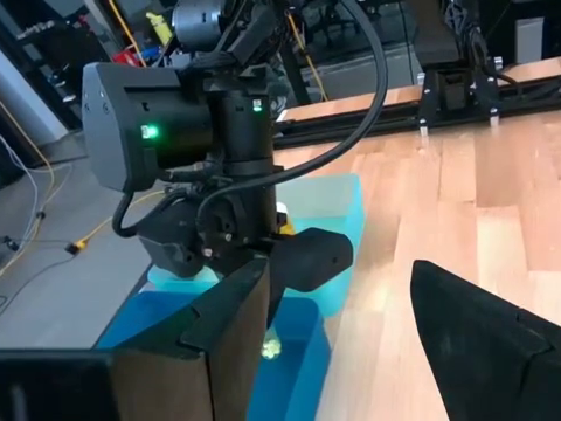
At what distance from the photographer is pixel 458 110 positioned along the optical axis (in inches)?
23.22

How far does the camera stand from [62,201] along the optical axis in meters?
3.491

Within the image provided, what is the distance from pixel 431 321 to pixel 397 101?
0.709m

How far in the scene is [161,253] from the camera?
265 millimetres

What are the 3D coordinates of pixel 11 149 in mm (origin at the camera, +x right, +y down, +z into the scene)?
(-2981, -681, 4410)

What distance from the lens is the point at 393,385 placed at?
0.339m

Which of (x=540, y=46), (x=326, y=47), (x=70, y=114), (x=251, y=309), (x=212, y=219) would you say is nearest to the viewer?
(x=251, y=309)

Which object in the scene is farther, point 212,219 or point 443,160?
point 443,160

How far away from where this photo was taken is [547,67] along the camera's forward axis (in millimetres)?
621

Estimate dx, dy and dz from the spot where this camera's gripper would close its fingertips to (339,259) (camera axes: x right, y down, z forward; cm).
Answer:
(2.6, 1.6, 17.0)

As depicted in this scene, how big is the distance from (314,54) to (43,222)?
2860mm

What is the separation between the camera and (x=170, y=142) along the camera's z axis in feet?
0.794

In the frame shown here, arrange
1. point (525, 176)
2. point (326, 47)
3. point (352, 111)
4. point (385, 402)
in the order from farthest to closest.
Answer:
1. point (326, 47)
2. point (352, 111)
3. point (525, 176)
4. point (385, 402)

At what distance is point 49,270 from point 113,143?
2841 mm

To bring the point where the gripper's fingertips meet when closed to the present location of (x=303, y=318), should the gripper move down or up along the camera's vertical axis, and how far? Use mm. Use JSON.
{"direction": "down", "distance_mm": 91}

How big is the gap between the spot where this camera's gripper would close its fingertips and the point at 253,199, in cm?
18.1

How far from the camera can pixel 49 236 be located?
3040mm

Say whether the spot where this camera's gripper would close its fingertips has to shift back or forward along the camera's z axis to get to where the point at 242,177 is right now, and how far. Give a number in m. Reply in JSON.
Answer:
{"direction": "forward", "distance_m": 0.176}

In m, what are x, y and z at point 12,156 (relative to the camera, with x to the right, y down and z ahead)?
(-2.978, -0.606, 4.424)

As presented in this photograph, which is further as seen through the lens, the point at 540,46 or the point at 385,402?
the point at 540,46

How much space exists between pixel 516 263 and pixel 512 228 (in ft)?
0.171

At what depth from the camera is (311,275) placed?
25.7 cm

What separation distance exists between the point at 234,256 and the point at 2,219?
424.6 centimetres

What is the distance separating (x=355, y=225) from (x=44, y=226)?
3.424 metres

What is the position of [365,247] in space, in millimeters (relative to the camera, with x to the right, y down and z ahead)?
(110, 47, 481)

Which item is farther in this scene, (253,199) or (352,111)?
(352,111)

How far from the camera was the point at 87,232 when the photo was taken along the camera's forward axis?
9.366ft
